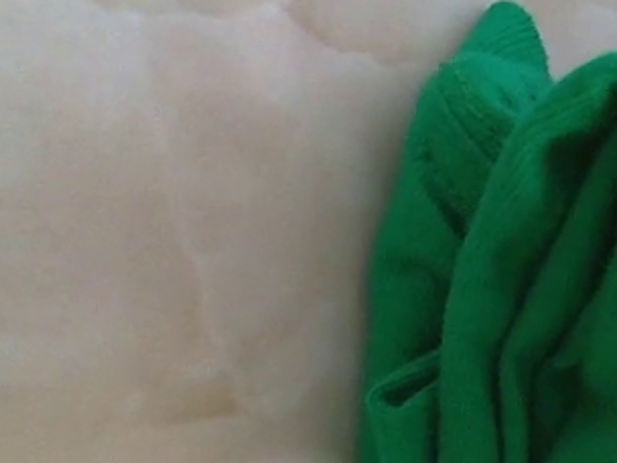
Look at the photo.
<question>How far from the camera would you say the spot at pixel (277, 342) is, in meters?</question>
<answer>0.093 m</answer>
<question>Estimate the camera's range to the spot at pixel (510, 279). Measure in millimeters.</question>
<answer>87 mm</answer>
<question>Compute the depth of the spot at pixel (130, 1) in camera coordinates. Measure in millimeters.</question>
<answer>80 mm</answer>
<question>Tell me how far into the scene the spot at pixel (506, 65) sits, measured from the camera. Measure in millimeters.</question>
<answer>102 mm</answer>
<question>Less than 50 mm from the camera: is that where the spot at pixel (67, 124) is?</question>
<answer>no</answer>
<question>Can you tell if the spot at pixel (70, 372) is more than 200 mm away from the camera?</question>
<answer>no</answer>
